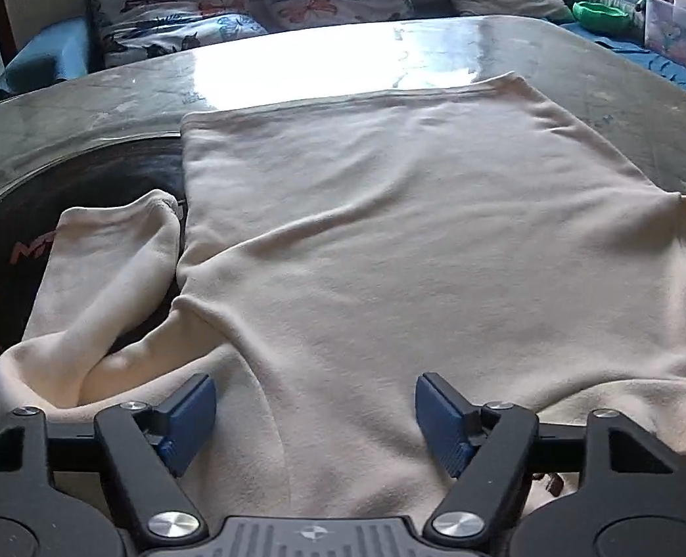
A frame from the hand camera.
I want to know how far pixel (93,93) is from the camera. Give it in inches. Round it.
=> Roughly 17 inches from the viewpoint.
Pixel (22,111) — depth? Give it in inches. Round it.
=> Roughly 17 inches from the viewpoint.
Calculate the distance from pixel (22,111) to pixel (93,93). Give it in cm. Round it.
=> Approximately 9 centimeters.
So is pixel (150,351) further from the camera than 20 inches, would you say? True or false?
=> False
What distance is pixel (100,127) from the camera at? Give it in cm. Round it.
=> Roughly 38 centimeters.
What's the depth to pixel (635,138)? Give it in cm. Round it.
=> About 34 centimeters.
